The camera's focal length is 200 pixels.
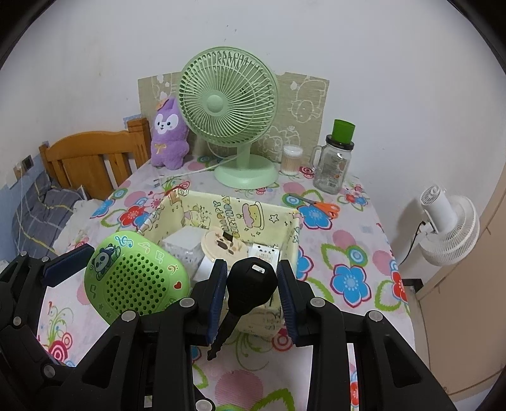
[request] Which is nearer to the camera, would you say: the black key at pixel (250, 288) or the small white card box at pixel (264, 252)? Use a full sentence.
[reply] Of the black key at pixel (250, 288) and the small white card box at pixel (264, 252), the camera is closer to the black key.
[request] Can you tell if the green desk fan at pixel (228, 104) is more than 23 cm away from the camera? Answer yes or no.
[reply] Yes.
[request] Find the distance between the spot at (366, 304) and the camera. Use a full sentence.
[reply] The distance between the lens and the spot at (366, 304) is 25.3 cm.
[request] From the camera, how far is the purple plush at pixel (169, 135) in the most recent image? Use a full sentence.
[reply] From the lens, the purple plush at pixel (169, 135) in the most recent image is about 48.2 cm away.
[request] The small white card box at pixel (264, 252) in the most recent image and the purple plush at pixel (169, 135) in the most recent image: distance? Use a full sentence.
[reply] The purple plush at pixel (169, 135) in the most recent image lies at a distance from the small white card box at pixel (264, 252) in the most recent image of about 42.1 cm.
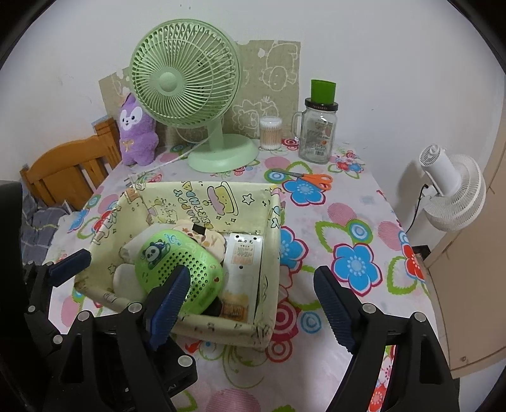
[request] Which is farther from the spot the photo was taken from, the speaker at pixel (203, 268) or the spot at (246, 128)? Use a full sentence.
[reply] In terms of distance to the camera, between the speaker at pixel (203, 268) and the spot at (246, 128) the larger belongs to the spot at (246, 128).
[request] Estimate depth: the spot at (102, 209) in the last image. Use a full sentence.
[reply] The range from the camera to the spot at (102, 209) in the last image is 35.3 cm.
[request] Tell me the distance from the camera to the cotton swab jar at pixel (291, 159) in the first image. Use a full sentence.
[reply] The estimated depth of the cotton swab jar at pixel (291, 159) in the first image from the camera is 50.3 cm.
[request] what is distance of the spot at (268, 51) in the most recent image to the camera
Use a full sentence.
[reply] The z-distance from the camera to the spot at (268, 51) in the most recent image is 34.8 cm.
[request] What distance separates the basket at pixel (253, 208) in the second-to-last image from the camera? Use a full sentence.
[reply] Along the camera's viewing axis, the basket at pixel (253, 208) in the second-to-last image is 27.7 cm out.
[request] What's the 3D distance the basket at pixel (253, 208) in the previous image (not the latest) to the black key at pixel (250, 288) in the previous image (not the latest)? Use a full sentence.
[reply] The distance from the basket at pixel (253, 208) in the previous image (not the latest) to the black key at pixel (250, 288) in the previous image (not the latest) is 17.3 cm.
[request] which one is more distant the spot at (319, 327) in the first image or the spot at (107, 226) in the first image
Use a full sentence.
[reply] Comparing the spot at (319, 327) in the first image with the spot at (107, 226) in the first image, the object at greater depth is the spot at (107, 226) in the first image.
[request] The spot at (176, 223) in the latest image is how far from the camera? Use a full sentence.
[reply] Seen from the camera, the spot at (176, 223) in the latest image lies at a depth of 26.3 cm.
